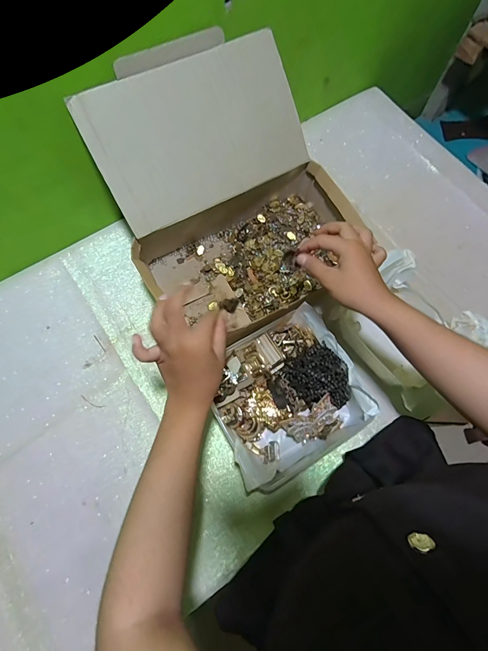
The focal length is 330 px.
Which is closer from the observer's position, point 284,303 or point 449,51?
point 284,303

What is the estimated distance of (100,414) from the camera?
520 millimetres

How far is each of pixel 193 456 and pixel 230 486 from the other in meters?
0.184

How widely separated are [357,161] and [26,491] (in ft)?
2.680

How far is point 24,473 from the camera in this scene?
49.0 cm

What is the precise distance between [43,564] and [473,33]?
1.191m

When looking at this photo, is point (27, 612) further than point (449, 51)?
No

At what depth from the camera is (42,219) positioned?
522 mm

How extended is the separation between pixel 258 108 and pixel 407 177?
35.7cm

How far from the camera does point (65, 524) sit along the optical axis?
468mm

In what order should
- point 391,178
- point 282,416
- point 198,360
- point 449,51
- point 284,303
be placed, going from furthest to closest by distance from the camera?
point 449,51 → point 391,178 → point 284,303 → point 282,416 → point 198,360

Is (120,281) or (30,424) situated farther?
(120,281)

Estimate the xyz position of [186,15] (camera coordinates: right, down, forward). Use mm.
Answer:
(-77, -414, 446)

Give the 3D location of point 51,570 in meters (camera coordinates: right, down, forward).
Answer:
(-0.260, 0.331, 0.450)

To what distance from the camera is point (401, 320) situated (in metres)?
0.361

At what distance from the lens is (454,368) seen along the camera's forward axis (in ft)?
1.131

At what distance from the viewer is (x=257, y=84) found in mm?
490

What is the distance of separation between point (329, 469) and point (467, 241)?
0.507 m

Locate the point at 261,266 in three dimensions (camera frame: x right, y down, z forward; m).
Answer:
(0.031, -0.103, 0.581)

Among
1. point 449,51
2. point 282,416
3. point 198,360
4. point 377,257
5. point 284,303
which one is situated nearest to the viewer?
point 198,360

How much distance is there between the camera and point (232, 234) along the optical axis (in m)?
0.617

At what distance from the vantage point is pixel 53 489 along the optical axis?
0.482m

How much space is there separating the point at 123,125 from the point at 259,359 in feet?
1.217
